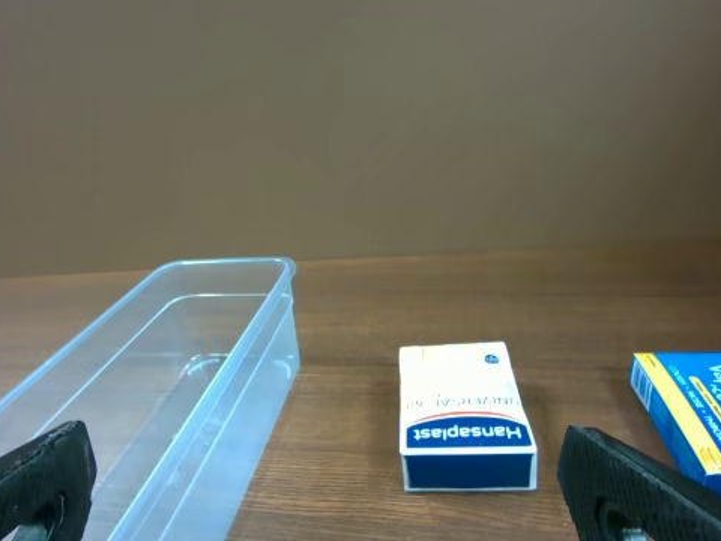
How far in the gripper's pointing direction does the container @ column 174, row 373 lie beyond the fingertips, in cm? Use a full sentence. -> Moving straight along its axis, the tool tip reaches the level of the container after 29.0 cm.
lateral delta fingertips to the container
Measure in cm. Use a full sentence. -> The left/right displacement of the container relative to the tool tip is 15.2 cm left.
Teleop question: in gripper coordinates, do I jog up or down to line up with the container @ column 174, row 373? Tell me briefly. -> It's down in the gripper's frame.
